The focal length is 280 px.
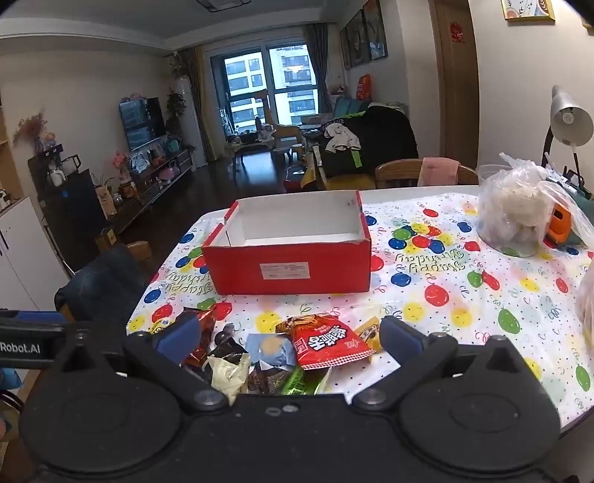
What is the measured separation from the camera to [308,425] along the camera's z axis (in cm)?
4.9

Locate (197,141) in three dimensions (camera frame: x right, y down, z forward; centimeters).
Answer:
(-170.8, -202.0, 452.5)

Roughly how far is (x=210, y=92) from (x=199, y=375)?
5.264 m

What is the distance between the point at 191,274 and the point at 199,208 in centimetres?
259.0

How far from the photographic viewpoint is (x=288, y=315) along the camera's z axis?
0.452m

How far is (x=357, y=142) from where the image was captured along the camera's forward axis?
2.007 m

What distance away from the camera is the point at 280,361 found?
368 mm

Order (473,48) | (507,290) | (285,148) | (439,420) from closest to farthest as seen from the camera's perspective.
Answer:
(439,420) → (507,290) → (473,48) → (285,148)

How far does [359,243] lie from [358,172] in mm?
1915

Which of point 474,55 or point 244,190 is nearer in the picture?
point 474,55

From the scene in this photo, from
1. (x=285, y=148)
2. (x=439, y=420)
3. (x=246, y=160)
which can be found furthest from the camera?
(x=246, y=160)

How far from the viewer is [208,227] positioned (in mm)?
771

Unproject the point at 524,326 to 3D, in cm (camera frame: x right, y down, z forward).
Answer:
(37.9, 11.9, 32.0)

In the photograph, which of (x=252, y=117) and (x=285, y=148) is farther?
(x=252, y=117)

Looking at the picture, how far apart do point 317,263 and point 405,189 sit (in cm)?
54.5

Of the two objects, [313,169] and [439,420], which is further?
[313,169]

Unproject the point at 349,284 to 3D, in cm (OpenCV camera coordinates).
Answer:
(9.7, 5.3, 46.1)

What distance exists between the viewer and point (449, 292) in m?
0.427

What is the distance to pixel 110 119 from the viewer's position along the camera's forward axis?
2594mm

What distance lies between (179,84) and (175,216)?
114.02 inches

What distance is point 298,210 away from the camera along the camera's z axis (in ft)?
2.061

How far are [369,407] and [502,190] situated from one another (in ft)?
1.958

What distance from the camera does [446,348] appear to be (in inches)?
3.00
